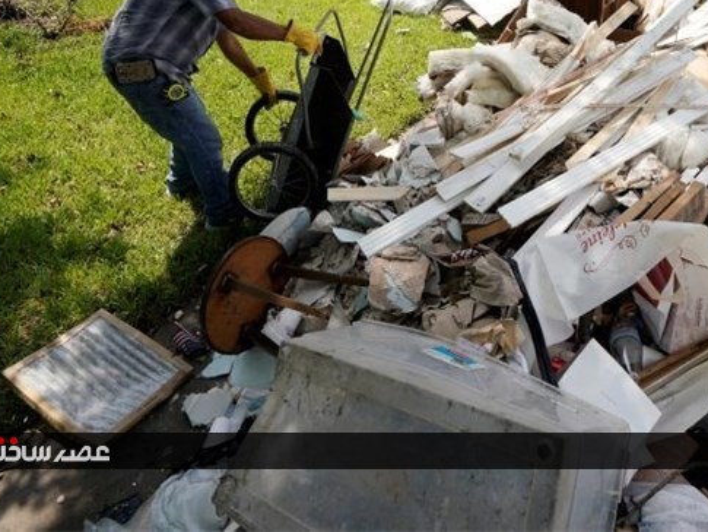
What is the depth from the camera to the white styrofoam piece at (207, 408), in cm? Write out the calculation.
Edge pixels: (182, 410), (234, 395)
Physical span parallel to the image plane ≈ 28.3 cm
Apparent span = √((234 - 182)² + (410 - 395)²) = 54 px
Focal length ≈ 620 px
Depth = focal length × physical span / apparent span = 620 × 28.3 / 54 = 324.9 cm
